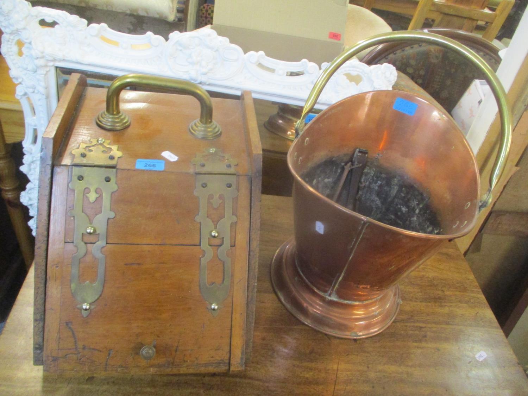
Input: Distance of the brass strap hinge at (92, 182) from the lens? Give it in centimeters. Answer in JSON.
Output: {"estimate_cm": 71.0}
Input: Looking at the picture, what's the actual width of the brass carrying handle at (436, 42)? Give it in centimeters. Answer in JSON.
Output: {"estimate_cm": 26.8}
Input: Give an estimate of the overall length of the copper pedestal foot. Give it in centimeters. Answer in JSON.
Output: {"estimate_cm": 20.0}
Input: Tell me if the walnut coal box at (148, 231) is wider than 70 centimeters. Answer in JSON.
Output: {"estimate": false}
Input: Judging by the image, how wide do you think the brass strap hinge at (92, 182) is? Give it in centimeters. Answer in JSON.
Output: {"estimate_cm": 5.9}
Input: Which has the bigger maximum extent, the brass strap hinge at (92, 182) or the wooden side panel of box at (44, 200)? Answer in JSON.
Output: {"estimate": "wooden side panel of box"}
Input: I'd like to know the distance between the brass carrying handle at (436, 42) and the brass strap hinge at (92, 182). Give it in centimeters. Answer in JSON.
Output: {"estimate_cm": 52.8}
